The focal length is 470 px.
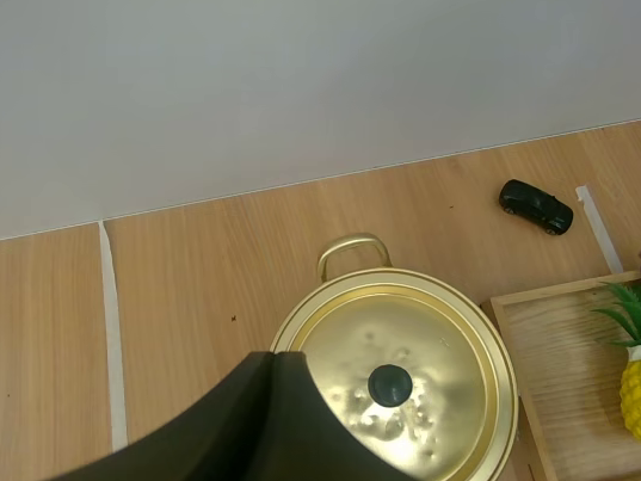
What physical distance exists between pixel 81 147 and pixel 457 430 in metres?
0.33

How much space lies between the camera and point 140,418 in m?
0.38

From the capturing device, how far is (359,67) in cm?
31.8

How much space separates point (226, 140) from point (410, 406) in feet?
0.78

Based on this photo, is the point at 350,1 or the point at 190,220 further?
the point at 190,220

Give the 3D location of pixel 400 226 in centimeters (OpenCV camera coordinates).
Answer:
(7.5, -1.3, 43.4)

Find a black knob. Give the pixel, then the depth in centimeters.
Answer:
[390, 387], 28.9 centimeters

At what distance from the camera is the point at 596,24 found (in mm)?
326

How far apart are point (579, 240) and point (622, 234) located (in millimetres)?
42

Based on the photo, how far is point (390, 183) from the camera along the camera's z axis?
0.45m

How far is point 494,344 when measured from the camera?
32.0 centimetres

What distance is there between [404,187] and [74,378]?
0.34 metres

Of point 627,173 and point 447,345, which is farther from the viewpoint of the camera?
point 627,173

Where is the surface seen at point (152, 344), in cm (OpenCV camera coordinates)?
(-14.6, 9.0, 40.1)

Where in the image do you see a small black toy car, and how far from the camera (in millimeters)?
[536, 207], 411 millimeters

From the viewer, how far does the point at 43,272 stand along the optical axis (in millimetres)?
427

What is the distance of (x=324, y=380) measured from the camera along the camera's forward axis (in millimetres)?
317

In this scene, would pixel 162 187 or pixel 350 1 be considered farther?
pixel 162 187

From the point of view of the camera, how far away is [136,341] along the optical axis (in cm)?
40.2
